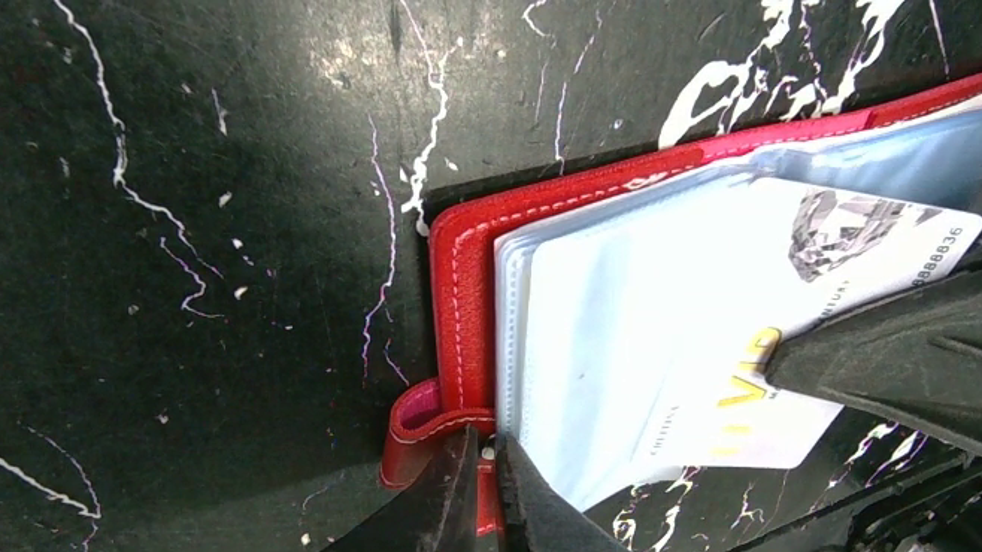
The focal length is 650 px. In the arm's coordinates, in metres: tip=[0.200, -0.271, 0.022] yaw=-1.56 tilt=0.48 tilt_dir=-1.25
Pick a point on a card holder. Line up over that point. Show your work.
Card holder: at (445, 403)
Spot straight below the gripper: (470, 421)
Offset right in the image ≈ -0.009 m
Offset up in the image ≈ 0.014 m
Image right, in the arm's axes = (cos(yaw), sin(yaw)) = (cos(-1.56), sin(-1.56)) = (0.011, -1.000)
Image up, in the arm's axes = (-sin(yaw), cos(yaw)) = (1.000, 0.011)
Move = offset right · image right + offset up · image up = -0.009 · (0.011, -1.000) + 0.014 · (1.000, 0.011) = (0.014, 0.009) m
New position = tip + move = (0.200, -0.271) + (0.014, 0.009) = (0.214, -0.262) m
Length of the move = √(0.014² + 0.009²) = 0.017 m
Lined up before moving (within 0.02 m)? 0.017 < 0.02, so yes
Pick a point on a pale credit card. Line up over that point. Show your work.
Pale credit card: at (836, 252)
Spot straight below the gripper: (470, 421)
Offset right in the image ≈ 0.075 m
Offset up in the image ≈ 0.039 m
Image right, in the arm's axes = (cos(yaw), sin(yaw)) = (cos(-1.56), sin(-1.56)) = (0.011, -1.000)
Image up, in the arm's axes = (-sin(yaw), cos(yaw)) = (1.000, 0.011)
Move = offset right · image right + offset up · image up = 0.075 · (0.011, -1.000) + 0.039 · (1.000, 0.011) = (0.040, -0.075) m
New position = tip + move = (0.200, -0.271) + (0.040, -0.075) = (0.240, -0.346) m
Length of the move = √(0.040² + (-0.075)²) = 0.085 m
Lined up before moving (within 0.02 m)? 0.085 ≥ 0.02, so no
